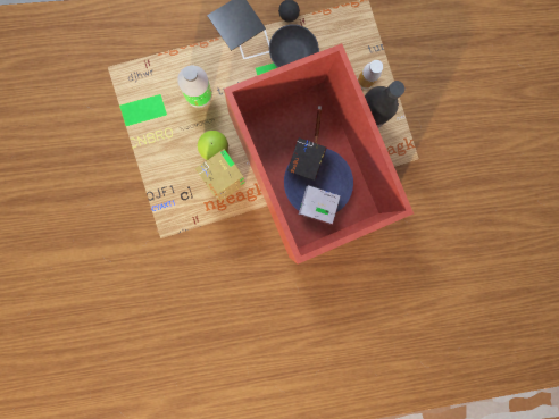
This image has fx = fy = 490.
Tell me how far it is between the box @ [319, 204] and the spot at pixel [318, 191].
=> 3.2 cm
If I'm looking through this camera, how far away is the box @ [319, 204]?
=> 114.6 cm
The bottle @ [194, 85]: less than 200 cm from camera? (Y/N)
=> Y
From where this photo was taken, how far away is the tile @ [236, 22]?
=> 119.9 cm
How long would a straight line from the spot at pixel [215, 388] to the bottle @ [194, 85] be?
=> 70.3 cm
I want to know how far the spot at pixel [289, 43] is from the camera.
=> 120.5 cm
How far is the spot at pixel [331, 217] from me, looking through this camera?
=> 114.8 cm
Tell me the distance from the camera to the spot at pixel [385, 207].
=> 112.3 cm
